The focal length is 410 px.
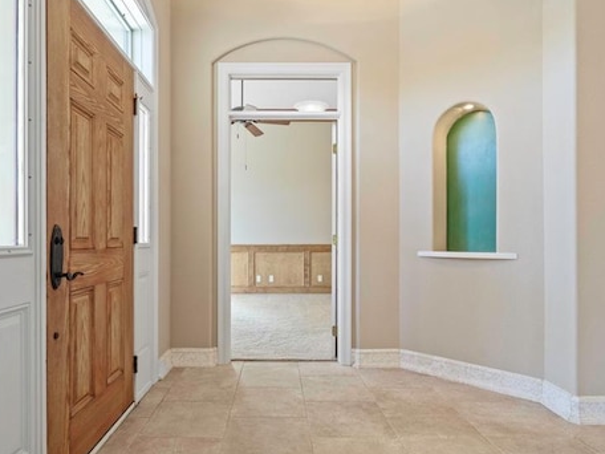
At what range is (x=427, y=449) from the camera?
2110mm

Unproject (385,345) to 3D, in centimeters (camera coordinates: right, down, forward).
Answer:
(70, 102, 350)

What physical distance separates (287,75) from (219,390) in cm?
263

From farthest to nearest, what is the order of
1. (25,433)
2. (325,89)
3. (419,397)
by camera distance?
(325,89) → (419,397) → (25,433)

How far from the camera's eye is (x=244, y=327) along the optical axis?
502 centimetres

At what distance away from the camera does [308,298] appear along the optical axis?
7.48 m

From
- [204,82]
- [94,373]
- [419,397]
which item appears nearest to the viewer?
[94,373]

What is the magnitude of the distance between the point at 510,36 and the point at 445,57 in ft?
1.52

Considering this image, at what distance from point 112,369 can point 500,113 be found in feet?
10.2

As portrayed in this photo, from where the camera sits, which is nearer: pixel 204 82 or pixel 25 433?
pixel 25 433

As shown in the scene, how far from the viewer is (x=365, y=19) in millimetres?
3546

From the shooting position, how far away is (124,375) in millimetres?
2368

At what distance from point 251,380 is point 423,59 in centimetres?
293

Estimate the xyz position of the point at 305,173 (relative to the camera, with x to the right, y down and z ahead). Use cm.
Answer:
(5, -110, 839)

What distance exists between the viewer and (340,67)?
3.55 meters

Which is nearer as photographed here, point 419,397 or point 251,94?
point 419,397

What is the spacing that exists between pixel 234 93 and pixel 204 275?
1.87 m

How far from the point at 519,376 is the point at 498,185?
4.47 feet

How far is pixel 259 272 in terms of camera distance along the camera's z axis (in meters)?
8.01

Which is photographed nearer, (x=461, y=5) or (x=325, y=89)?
(x=461, y=5)

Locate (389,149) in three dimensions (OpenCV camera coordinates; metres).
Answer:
(0.73, -0.66, 3.53)

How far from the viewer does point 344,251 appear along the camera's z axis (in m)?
3.53

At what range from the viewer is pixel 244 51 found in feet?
11.5
